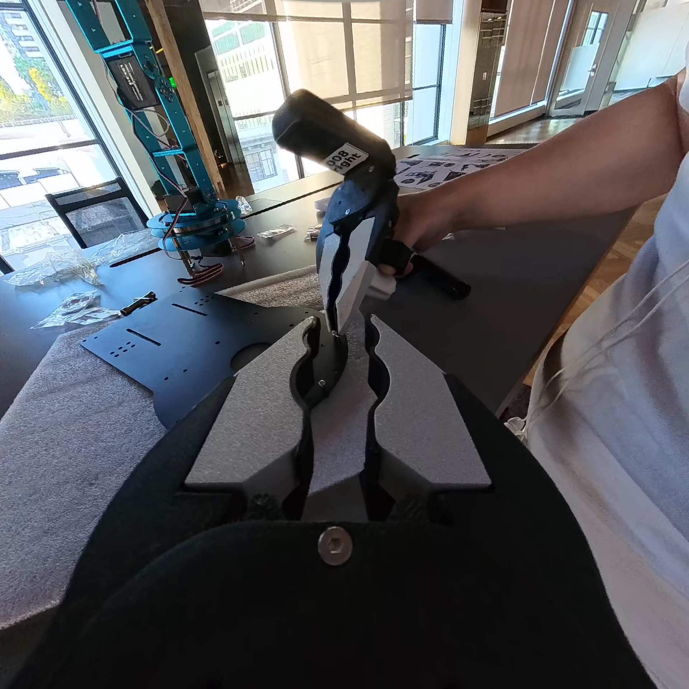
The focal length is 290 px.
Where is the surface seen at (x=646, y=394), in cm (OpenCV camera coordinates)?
(16.7, 2.8, 16.0)

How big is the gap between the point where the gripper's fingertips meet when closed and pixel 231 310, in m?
0.204

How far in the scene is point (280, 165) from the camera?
12.817 feet

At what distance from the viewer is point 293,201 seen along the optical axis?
665mm

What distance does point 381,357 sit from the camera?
10.3cm

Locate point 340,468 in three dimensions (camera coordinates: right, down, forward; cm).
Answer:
(-0.2, 7.3, 17.2)

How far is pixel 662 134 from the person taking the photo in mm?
250

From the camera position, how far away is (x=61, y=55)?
2.166 metres

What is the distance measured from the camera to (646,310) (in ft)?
0.573

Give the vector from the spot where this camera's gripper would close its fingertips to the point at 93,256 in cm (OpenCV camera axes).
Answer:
(-42.4, -13.5, 33.7)

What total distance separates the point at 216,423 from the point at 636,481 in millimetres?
220

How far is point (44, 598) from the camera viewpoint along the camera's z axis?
0.139m

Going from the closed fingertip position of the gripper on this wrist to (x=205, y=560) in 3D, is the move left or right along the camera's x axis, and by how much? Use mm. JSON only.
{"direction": "left", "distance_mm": 23}

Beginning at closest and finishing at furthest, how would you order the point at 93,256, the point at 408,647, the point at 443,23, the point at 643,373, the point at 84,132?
the point at 408,647
the point at 643,373
the point at 93,256
the point at 84,132
the point at 443,23

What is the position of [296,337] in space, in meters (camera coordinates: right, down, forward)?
(-0.019, -0.003, 0.115)

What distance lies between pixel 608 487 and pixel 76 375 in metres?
0.421

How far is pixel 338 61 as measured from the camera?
12.728 ft

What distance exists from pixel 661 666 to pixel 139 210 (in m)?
2.744

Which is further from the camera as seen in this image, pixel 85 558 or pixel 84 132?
pixel 84 132

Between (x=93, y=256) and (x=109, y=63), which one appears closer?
(x=109, y=63)

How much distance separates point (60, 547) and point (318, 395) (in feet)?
0.526

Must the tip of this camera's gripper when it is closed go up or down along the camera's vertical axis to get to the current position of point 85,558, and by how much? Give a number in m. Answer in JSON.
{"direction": "down", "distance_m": 0.053}

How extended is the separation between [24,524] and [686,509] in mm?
352

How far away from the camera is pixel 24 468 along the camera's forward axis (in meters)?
0.195

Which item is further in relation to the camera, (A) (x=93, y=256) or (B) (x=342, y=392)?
(A) (x=93, y=256)

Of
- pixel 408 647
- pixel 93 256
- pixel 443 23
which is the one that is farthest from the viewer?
pixel 443 23

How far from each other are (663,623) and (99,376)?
418 millimetres
